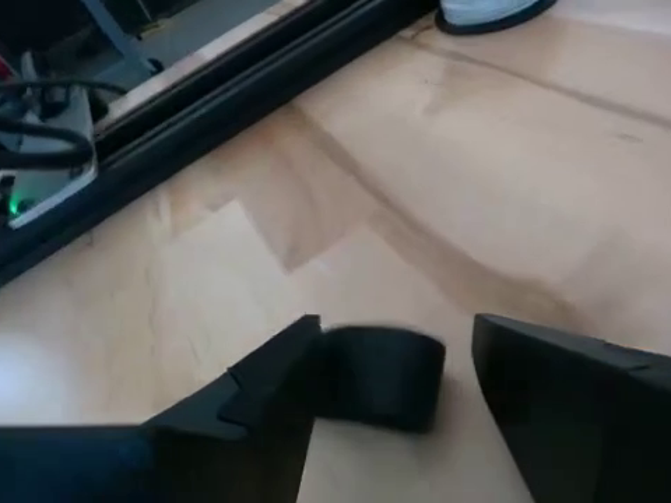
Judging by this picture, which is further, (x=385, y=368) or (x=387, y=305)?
(x=387, y=305)

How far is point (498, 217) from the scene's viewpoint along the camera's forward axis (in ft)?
0.467

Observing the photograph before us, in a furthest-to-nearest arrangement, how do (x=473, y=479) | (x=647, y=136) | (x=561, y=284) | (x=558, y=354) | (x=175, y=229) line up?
(x=175, y=229) → (x=647, y=136) → (x=561, y=284) → (x=473, y=479) → (x=558, y=354)

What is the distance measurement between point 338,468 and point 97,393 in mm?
99

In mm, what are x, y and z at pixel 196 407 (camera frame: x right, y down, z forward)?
(-19, 21, 62)

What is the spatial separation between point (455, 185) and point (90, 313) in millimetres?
159

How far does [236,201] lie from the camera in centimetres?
20.8

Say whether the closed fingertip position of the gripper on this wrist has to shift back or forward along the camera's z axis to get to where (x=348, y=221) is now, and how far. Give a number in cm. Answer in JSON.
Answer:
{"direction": "forward", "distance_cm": 6.1}

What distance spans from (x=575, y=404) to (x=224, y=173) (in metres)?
0.198

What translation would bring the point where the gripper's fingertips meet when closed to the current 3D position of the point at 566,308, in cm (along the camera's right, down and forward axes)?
(4.5, -0.4, 0.5)

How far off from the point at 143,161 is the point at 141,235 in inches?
1.88

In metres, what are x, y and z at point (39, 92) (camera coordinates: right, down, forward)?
(-0.207, -0.111, 0.324)

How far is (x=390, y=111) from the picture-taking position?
8.23 inches

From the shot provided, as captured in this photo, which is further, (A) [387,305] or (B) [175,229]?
(B) [175,229]

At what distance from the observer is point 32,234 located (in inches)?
9.33

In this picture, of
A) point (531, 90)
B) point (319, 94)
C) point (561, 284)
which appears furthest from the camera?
point (319, 94)

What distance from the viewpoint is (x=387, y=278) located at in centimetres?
14.4

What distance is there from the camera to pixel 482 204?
149 mm

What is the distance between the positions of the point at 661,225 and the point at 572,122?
5.6cm

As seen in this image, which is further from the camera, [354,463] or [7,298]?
[7,298]

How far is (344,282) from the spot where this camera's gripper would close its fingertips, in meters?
0.044

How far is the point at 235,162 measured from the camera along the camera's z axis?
0.765 feet

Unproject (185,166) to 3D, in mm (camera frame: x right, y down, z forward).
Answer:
(-82, -46, 252)

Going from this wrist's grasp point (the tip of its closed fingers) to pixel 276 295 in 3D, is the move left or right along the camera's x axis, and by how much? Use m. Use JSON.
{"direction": "left", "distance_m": 0.035}

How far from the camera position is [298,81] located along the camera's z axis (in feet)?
0.845

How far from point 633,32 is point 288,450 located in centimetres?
20.5

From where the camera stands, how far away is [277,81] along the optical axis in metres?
0.257
